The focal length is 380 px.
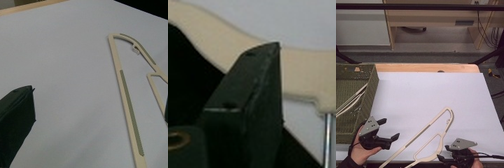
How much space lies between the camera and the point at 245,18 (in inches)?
6.22

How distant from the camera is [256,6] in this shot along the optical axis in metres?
0.159

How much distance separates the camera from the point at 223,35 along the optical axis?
0.150 m

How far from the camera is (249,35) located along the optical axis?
0.152 m

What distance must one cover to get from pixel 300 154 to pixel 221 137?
0.062 metres

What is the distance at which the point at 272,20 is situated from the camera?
153 mm

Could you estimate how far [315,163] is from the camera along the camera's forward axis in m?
0.126

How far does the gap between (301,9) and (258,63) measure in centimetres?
6.8

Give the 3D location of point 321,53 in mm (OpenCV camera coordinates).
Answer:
(26, -11, 139)

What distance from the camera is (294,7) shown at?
152 millimetres

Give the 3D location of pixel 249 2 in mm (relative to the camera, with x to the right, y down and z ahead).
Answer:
(-1, -34, 160)

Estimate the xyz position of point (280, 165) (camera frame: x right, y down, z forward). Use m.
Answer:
(0.010, 0.027, 0.130)

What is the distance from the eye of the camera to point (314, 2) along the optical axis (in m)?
0.150

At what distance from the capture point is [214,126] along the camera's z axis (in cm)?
7.3
